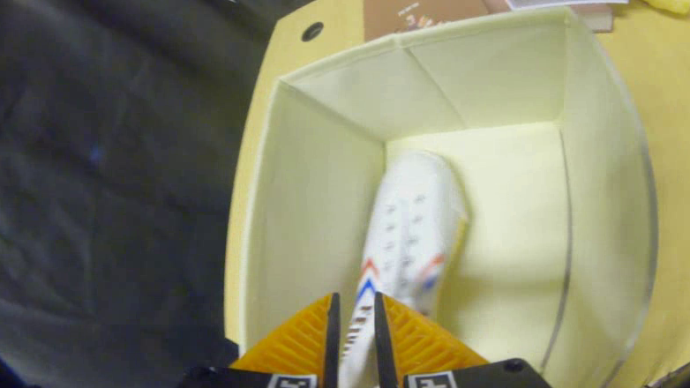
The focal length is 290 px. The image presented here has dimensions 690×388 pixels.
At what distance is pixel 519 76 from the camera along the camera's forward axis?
0.14m

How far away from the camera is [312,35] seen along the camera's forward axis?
488mm

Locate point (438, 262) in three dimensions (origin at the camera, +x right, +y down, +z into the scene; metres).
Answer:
(0.066, 0.056, 0.194)

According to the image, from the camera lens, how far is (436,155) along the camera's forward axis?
240 mm

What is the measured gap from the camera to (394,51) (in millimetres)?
139

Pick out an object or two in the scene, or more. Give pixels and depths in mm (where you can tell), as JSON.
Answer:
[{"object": "open cream storage box", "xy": [335, 203], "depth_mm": 236}, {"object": "white sneaker", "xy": [404, 230], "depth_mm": 216}, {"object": "yellow table", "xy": [678, 150]}]

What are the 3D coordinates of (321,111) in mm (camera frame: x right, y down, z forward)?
(-19, -76, 225)

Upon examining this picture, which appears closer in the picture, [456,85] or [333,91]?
[456,85]

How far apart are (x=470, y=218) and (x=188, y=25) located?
74.1 cm

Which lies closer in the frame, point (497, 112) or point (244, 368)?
point (244, 368)

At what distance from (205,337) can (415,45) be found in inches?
28.39

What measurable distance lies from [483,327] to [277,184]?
210 millimetres

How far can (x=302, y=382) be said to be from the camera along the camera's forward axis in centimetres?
6.9

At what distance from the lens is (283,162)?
194 millimetres

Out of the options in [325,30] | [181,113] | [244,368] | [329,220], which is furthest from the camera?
[181,113]

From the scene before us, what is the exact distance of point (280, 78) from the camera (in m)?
0.19

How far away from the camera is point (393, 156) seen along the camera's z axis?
0.29 m

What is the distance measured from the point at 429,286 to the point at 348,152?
0.14 m
